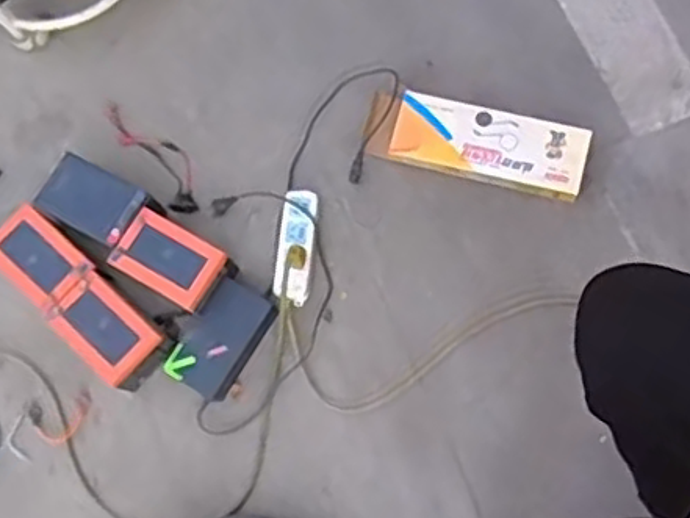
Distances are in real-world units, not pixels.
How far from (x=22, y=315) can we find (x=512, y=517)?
0.81m

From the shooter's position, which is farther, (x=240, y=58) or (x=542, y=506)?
(x=240, y=58)

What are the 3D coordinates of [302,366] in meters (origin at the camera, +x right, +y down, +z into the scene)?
(-0.060, 0.165, 1.363)

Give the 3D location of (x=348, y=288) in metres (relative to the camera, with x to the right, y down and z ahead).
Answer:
(0.009, 0.047, 1.399)

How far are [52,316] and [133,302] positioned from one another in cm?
11.6

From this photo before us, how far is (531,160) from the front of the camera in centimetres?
138.0

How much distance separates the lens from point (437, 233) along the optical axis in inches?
55.61

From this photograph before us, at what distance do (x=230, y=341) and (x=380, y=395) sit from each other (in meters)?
0.24

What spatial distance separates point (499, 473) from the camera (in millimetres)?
1296

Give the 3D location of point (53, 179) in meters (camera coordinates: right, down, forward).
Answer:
(-0.443, -0.123, 1.412)

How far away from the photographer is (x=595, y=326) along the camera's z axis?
77.0 centimetres

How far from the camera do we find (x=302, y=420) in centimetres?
133.5

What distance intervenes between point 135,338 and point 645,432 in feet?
2.61

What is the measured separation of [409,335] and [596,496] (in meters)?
0.37

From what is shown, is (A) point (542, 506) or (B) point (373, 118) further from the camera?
(B) point (373, 118)

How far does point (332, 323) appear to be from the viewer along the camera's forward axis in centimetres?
138.8

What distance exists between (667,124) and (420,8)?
464mm

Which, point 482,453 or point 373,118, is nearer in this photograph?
point 482,453

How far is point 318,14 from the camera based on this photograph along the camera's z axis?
1511 mm

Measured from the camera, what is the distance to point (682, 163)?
141.9 centimetres

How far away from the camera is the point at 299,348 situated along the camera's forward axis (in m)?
1.37
